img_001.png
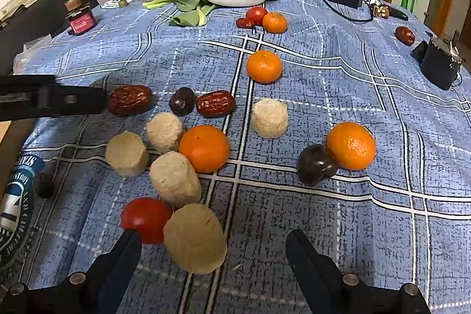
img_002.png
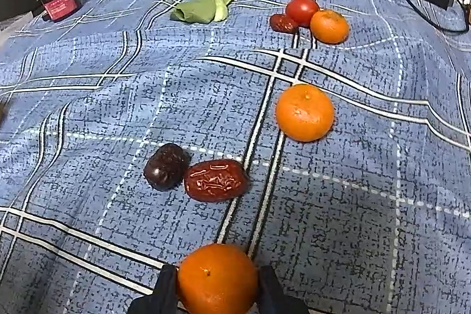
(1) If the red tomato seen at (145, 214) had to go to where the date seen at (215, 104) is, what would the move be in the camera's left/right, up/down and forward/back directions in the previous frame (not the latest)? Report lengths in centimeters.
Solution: 3.9 cm right / 7.7 cm up / 5.4 cm forward
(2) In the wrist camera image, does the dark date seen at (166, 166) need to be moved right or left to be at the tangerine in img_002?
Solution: right
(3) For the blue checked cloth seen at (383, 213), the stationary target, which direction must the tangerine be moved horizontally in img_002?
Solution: right
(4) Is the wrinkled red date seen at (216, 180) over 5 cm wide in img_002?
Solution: nope
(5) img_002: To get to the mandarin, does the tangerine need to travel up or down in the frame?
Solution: down
